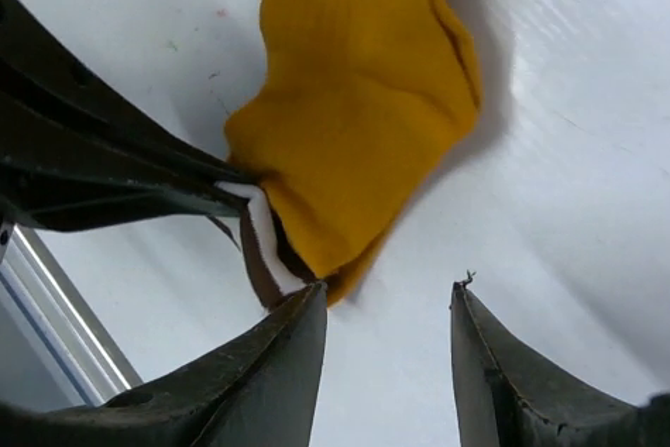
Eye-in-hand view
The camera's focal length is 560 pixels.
Operator: Moving forward 200 millimeters along where it's aimed, does the hand stay short of the mustard sock near (371, 92)? Return JSON.
Robot: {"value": false}
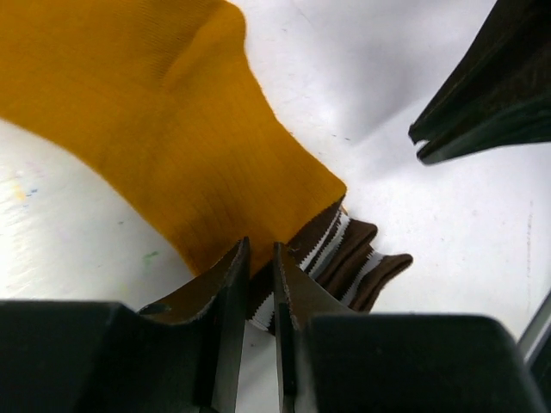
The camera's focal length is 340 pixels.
Operator: Moving forward 20 millimeters along where it's aimed, does the hand stay short of the sock near (142, 86)? Return JSON.
Robot: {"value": true}
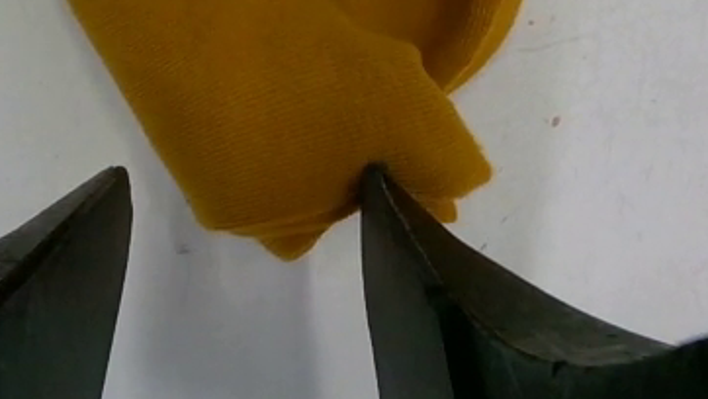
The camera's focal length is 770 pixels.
Operator: Moving forward 34 millimeters along where it's aimed, does the hand stay short of the mustard sock near (286, 69)? Return JSON.
Robot: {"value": false}
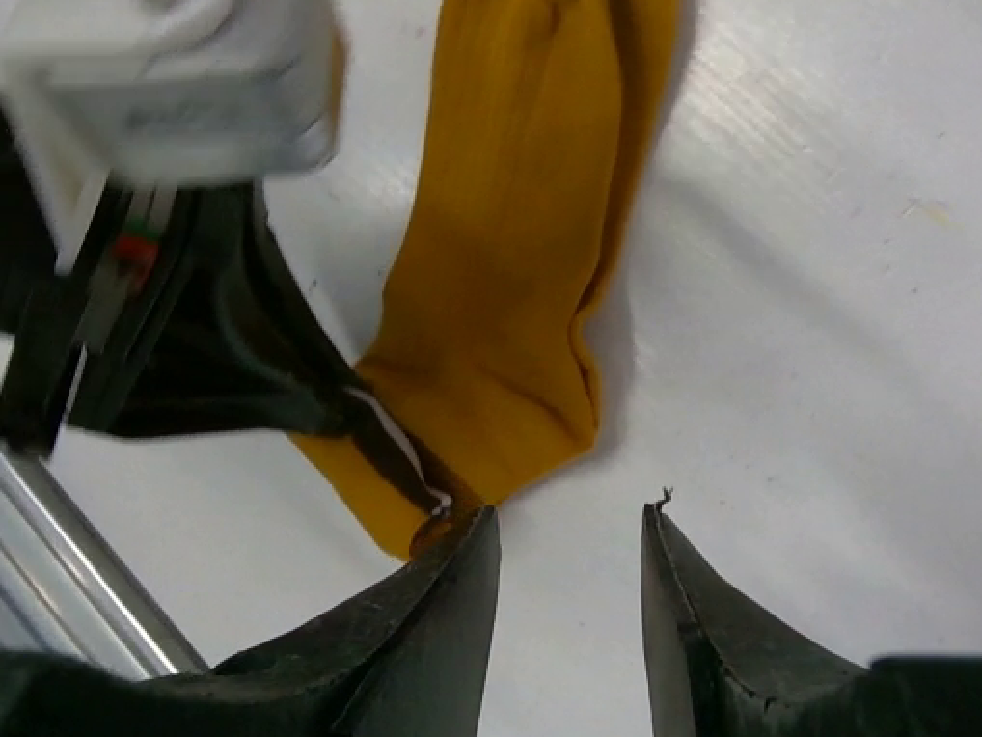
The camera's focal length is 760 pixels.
Operator: Moving forward 70 millimeters along where it's aimed, does the hand stay short of the sock near (550, 62)? Return JSON.
Robot: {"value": true}
